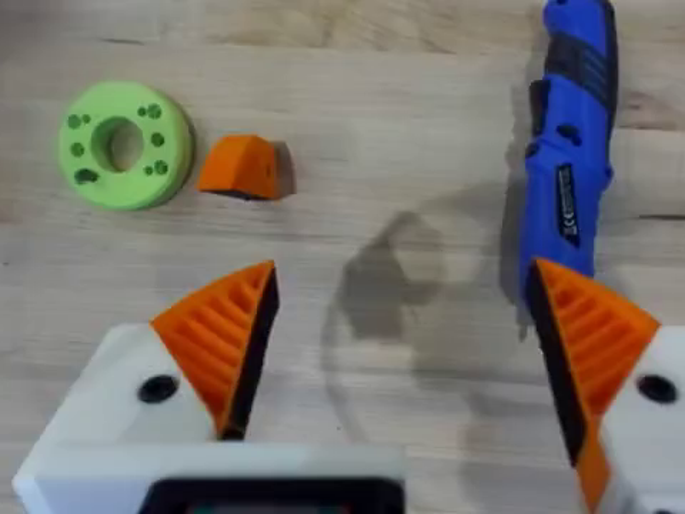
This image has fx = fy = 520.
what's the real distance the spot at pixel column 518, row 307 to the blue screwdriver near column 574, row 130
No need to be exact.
124 millimetres
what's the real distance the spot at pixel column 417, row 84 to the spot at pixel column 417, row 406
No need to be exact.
227 millimetres
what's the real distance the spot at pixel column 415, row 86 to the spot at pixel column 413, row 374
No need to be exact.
203 millimetres
